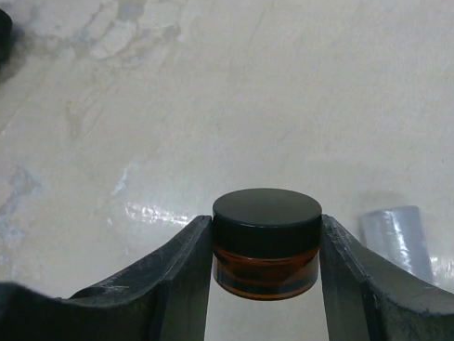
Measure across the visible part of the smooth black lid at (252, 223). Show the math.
Real span ≈ 4.1 cm
Edge pixels: (213, 223), (320, 223)
Span in the image = 320 − 213 = 107 px
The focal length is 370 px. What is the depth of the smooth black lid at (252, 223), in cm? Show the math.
Depth = focal length × real span / span in the image = 370 × 4.1 / 107 = 14.2 cm
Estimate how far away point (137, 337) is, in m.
0.062
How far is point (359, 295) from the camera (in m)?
0.081
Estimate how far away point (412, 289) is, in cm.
7.7
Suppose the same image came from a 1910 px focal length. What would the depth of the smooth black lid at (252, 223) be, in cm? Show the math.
Depth = focal length × real span / span in the image = 1910 × 4.1 / 107 = 73.2 cm
